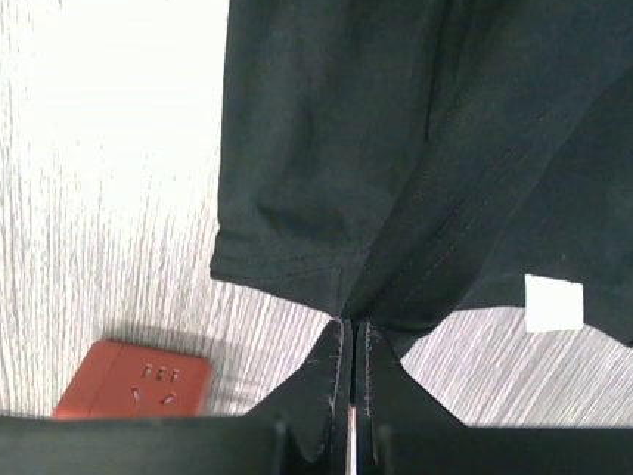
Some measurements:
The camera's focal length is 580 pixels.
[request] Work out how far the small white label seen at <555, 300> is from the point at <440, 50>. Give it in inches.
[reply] About 4.8 inches.
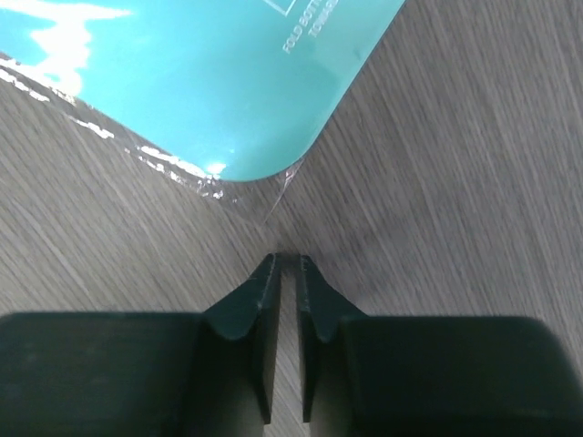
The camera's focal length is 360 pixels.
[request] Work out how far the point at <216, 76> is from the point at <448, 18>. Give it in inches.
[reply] About 3.5 inches.
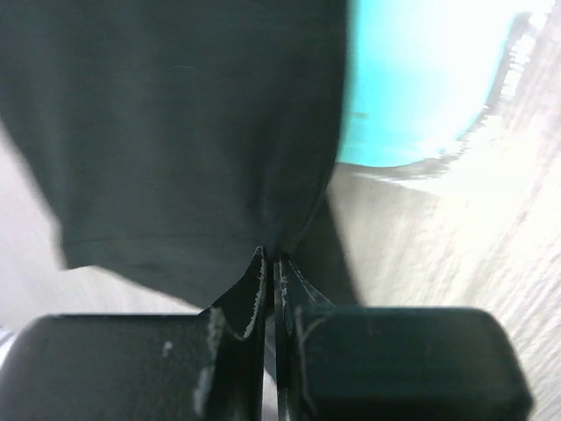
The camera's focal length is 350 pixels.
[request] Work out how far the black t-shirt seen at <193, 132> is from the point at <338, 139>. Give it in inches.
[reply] About 2.7 inches.
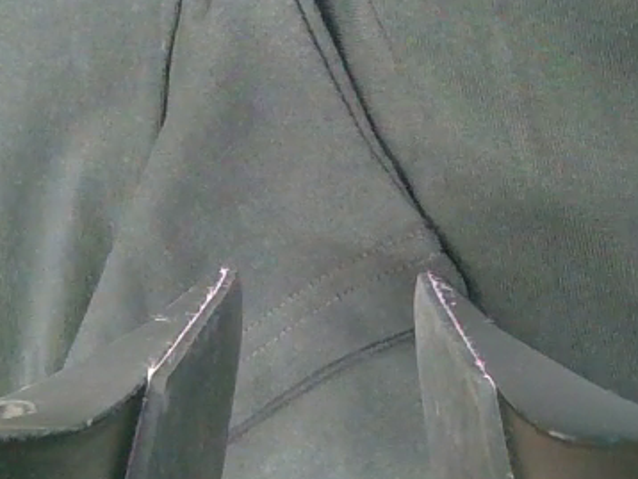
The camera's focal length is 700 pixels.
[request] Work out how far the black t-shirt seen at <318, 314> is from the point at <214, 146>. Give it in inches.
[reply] About 2.1 inches.
